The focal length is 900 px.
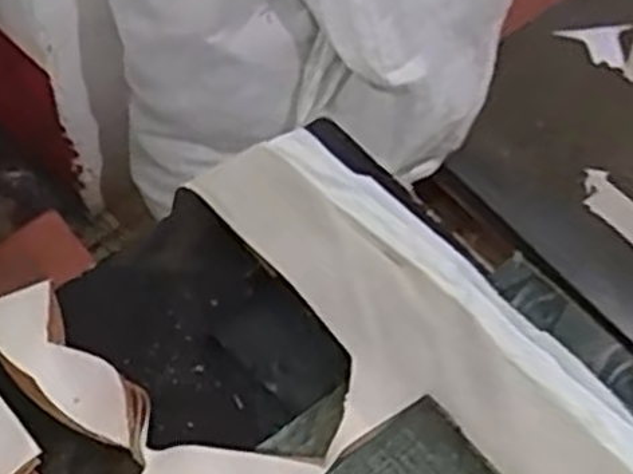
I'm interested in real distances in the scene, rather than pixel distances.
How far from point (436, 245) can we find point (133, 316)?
157 mm

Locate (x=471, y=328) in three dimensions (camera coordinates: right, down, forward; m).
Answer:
(0.070, 0.043, 0.427)

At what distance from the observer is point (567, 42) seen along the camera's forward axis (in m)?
1.836

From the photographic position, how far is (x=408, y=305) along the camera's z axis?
0.434 meters

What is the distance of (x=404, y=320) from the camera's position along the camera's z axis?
1.406 ft

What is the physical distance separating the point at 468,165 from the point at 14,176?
0.832 meters

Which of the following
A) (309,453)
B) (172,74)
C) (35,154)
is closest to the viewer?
(309,453)

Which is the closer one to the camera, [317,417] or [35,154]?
[317,417]

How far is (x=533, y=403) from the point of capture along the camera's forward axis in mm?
417

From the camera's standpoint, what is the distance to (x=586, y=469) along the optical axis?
398 mm

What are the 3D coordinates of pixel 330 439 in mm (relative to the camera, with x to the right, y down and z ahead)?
(6, 92, 403)

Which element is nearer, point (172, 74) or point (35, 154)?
point (172, 74)

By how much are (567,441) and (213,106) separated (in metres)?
0.914

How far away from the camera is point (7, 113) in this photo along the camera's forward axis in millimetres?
1644

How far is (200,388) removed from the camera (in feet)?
1.440

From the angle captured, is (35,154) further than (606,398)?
Yes

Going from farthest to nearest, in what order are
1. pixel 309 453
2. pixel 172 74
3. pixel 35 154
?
pixel 35 154
pixel 172 74
pixel 309 453

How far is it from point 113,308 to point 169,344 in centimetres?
3.5

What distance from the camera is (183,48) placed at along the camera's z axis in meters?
1.193

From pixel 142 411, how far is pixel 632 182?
1.337 meters

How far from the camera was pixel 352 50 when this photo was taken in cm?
110.7

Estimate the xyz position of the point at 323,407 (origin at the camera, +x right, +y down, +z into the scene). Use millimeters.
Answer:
(3, 79, 415)

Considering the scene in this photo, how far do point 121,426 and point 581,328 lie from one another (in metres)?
0.222
